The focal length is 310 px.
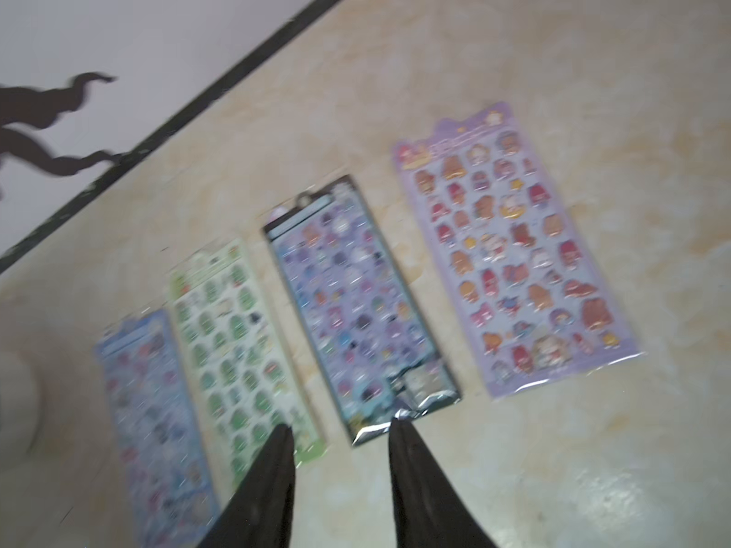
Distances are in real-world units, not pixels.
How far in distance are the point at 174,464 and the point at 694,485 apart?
38.4 centimetres

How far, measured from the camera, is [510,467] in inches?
8.83

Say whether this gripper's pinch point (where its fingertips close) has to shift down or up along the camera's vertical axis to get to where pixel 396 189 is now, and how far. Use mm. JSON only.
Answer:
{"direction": "up", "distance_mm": 115}

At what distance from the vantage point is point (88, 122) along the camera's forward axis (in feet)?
0.948

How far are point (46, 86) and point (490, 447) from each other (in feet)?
1.519

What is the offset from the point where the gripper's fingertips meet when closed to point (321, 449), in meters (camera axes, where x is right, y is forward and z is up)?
(-0.030, 0.153, -0.084)

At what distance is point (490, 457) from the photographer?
0.745 ft

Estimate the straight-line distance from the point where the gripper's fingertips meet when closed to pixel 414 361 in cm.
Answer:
15.3

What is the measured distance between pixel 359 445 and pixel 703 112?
32.7 cm

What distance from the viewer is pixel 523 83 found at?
9.73 inches

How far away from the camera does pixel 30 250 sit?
33.8 cm

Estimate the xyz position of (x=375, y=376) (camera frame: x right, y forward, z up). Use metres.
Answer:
(0.006, 0.246, -0.076)

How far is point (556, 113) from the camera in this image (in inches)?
9.48

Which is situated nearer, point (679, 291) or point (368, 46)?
point (679, 291)

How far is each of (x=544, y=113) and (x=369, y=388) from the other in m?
0.240

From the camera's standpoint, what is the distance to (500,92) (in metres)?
0.250

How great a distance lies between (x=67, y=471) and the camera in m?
0.298

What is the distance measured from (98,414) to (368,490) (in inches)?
11.07

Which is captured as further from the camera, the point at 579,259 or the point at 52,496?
the point at 52,496

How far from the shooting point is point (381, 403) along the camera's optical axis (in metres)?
0.244

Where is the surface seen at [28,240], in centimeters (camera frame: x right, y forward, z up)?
(-41.1, 34.1, 3.7)

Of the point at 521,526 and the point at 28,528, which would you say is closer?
the point at 521,526

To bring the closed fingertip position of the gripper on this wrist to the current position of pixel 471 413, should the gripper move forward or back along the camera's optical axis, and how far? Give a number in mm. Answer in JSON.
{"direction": "forward", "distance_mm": 136}

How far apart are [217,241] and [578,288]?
30.1cm

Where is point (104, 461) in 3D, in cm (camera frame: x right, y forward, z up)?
(-26.0, 29.0, -17.4)
